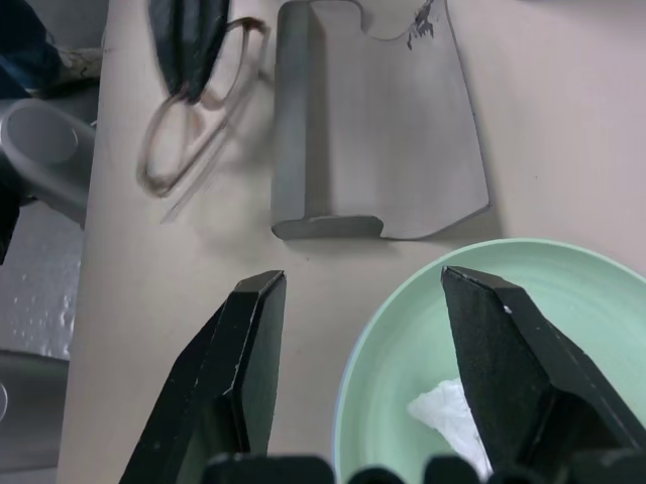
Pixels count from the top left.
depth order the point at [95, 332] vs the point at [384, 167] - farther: the point at [384, 167]
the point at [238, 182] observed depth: 22.5cm
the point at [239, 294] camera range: 8.0cm
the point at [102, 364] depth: 18.9cm
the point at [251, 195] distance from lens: 22.3cm
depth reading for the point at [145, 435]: 5.8cm
